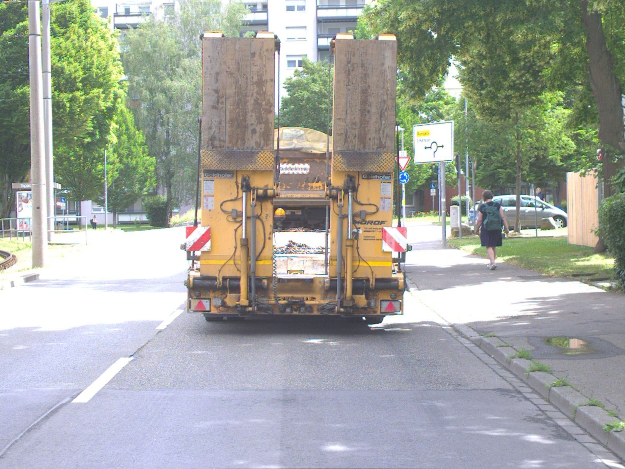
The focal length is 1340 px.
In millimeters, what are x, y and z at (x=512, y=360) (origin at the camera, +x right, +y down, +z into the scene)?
(1968, 1235, 13150)

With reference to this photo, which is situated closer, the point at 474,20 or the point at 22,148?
the point at 474,20

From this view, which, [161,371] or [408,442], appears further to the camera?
[161,371]

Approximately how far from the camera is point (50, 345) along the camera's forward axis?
14634mm

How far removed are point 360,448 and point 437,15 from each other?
19052 millimetres

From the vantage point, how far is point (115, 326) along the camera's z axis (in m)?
16.8

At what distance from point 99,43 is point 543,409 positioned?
180 feet

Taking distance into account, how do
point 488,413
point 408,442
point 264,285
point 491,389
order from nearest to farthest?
1. point 408,442
2. point 488,413
3. point 491,389
4. point 264,285

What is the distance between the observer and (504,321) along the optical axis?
1750cm

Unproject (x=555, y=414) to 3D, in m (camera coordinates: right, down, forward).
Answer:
(1.82, 1.34, 10.05)

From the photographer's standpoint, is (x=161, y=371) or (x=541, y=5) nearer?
(x=161, y=371)

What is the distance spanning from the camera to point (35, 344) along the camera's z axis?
1473cm

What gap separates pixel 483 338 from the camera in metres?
15.5

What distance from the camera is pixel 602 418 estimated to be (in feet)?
30.6

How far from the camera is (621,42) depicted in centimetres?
3141

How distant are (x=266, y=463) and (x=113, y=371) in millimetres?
4587

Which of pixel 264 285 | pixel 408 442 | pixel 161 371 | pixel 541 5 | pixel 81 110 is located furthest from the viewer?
pixel 81 110

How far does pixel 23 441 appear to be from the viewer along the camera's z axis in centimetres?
867

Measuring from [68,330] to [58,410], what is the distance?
636 centimetres

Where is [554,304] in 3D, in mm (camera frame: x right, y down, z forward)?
(3495, 1001, 19357)

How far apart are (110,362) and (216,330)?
11.2 ft

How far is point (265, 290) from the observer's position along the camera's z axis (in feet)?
49.1

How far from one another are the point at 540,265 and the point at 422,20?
222 inches
